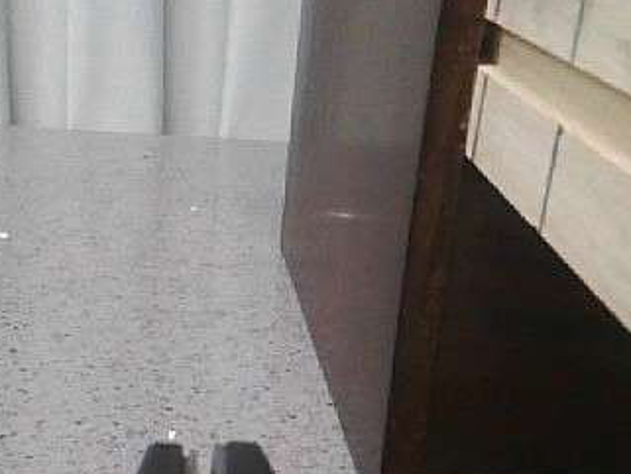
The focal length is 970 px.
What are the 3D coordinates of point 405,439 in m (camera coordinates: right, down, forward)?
(0.026, 0.060, 0.291)

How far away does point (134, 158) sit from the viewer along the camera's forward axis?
68.8 cm

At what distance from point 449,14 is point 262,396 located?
174 mm

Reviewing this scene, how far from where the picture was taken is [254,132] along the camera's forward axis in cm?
76.8

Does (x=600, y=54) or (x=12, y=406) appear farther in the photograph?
(x=12, y=406)

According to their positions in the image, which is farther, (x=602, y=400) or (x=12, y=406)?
(x=12, y=406)

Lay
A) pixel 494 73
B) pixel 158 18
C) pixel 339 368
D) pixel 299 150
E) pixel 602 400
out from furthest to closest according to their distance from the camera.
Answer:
pixel 158 18, pixel 299 150, pixel 339 368, pixel 602 400, pixel 494 73

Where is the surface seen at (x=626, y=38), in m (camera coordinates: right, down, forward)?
(0.053, -0.035, 0.177)

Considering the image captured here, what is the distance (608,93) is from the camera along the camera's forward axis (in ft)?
0.612

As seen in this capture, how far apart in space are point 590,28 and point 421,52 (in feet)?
0.256

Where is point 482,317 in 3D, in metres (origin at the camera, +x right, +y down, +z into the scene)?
(0.047, 0.023, 0.281)

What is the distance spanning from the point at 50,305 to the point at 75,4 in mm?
360

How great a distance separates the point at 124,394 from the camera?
35.9 centimetres

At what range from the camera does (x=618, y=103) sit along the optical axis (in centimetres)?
18.2

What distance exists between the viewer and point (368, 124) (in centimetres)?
32.3

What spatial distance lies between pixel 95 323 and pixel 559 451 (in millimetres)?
206

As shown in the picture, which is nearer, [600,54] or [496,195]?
[600,54]

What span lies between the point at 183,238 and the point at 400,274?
10.72 inches

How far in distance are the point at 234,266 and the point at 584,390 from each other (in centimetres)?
24.0

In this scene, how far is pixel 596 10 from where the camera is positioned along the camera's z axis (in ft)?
0.625

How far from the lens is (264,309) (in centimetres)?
44.9

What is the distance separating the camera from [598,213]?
18.5 cm

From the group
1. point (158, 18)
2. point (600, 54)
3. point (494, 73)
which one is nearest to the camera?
point (600, 54)
